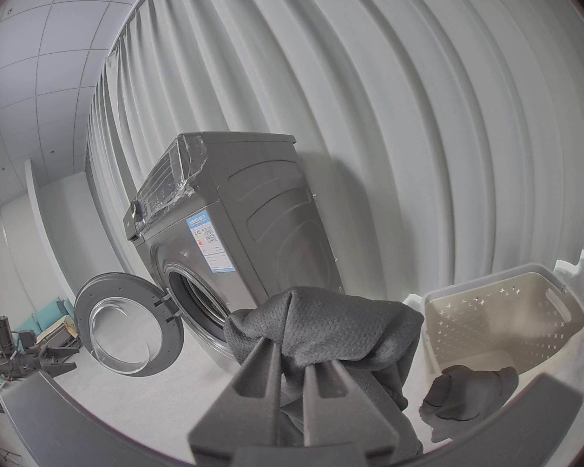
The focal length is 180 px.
### Depth of the spot at pixel 343,358 from the viewer?
6.5 cm

### Give me the range from the camera to the spot at pixel 163,257.
46.2 cm

### For this image, determine the depth of the dark garment near 333,321.
7.1 cm

### Distance from camera to the spot at pixel 166,211: does it exceed 18 cm? Write 1 for yes and 0 for no.
1

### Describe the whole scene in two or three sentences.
A gripper holds a bunched dark grey cloth in front of a grey front-loading washing machine with its round door open. To the right, a pale plastic basket stands with another dark cloth by it. Tall pleated white curtains hang behind, and some furniture and equipment can be seen at the far left.

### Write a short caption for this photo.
Gripper holding cloth near a washing machine

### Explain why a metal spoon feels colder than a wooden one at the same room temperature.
Metal conducts heat away from your hand faster than wood does.

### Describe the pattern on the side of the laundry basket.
Small punched holes

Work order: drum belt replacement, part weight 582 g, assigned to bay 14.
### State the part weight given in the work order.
The part weight is 582 g.

